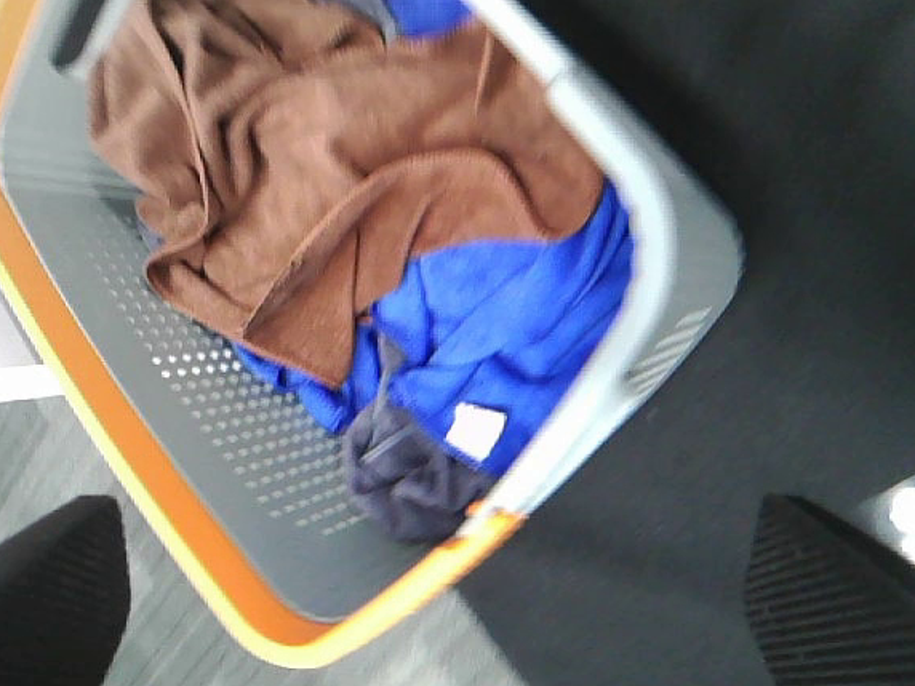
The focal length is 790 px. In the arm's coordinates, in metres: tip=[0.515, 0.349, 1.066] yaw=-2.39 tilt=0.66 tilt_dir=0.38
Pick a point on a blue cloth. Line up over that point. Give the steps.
Blue cloth: at (514, 319)
Spot straight below the gripper: (819, 342)
Gap right in the image ~ -0.121 m
Gap up in the image ~ 0.008 m
Image right, in the arm's axes = (cos(yaw), sin(yaw)) = (cos(-2.39), sin(-2.39)) = (-0.731, -0.683)
Image up, in the arm's axes = (-sin(yaw), cos(yaw)) = (0.683, -0.731)
Move = gap right * image right + gap up * image up = -0.121 * (-0.731, -0.683) + 0.008 * (0.683, -0.731) = (0.094, 0.077) m
New position = tip + move = (0.515, 0.349) + (0.094, 0.077) = (0.609, 0.426) m
Length of the move = sqrt(0.094**2 + 0.077**2) = 0.122 m
Lined up already (within 0.02 m)? 0.122 >= 0.02, so no
